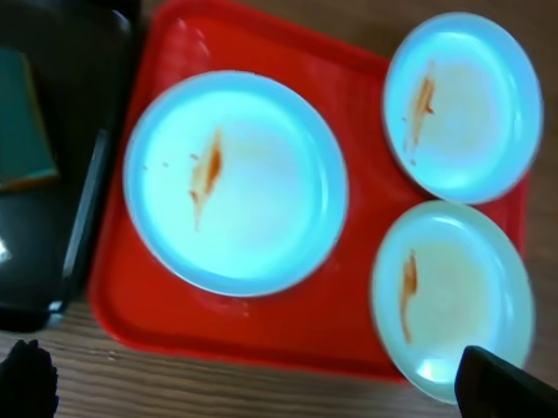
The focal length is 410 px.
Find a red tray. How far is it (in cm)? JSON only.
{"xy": [300, 330], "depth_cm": 35.5}
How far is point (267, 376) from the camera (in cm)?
34.4
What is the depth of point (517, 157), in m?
0.420
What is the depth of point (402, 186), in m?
0.401
